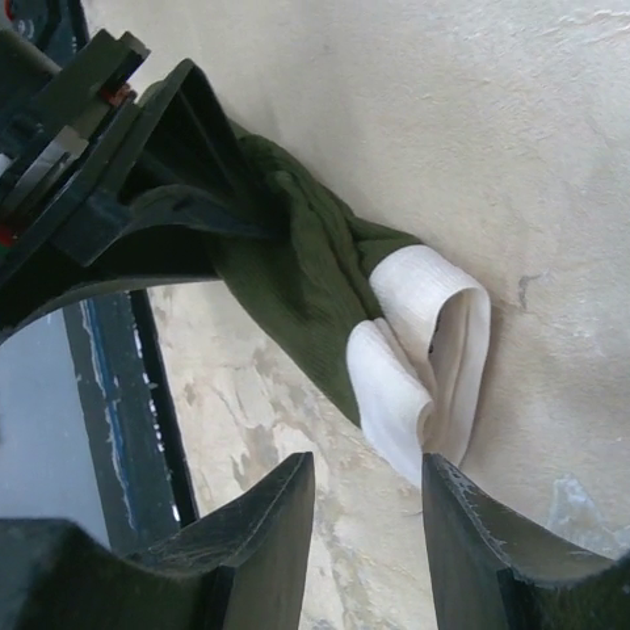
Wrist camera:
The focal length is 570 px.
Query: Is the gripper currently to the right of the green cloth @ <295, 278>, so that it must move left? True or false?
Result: true
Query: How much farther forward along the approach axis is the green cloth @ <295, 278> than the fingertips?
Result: about 0.099 meters
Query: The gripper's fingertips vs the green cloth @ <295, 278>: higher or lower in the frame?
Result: lower
